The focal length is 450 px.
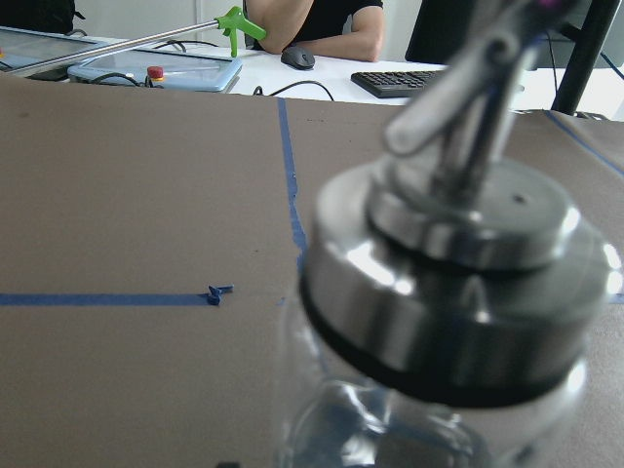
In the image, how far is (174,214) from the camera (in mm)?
364

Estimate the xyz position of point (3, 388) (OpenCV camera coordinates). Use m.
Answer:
(-0.153, 0.077, 0.222)

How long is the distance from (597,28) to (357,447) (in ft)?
2.565

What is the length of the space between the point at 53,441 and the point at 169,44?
1.087 meters

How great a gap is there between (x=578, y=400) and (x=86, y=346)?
27.8 centimetres

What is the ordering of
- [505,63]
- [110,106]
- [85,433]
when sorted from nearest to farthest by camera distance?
[85,433], [505,63], [110,106]

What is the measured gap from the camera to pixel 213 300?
288 mm

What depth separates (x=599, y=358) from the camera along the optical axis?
285 mm

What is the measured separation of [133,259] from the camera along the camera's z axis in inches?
12.33

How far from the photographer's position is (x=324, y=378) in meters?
0.242

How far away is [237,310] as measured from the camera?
11.20 inches

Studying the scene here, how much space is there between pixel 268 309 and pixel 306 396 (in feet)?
0.227

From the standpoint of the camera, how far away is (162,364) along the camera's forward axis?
0.245 m

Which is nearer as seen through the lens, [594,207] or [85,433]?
[85,433]

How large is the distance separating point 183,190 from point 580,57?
0.694 metres

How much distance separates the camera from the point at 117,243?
326 mm

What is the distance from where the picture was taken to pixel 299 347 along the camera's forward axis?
0.847 ft

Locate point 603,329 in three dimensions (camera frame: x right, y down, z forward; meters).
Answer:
(0.199, 0.066, 0.308)

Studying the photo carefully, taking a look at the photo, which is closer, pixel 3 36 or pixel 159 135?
pixel 159 135

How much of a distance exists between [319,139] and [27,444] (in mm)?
403

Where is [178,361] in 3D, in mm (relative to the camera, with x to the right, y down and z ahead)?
(-74, 71, 248)

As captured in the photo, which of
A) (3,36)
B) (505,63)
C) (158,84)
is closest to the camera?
(505,63)

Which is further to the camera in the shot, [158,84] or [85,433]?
[158,84]
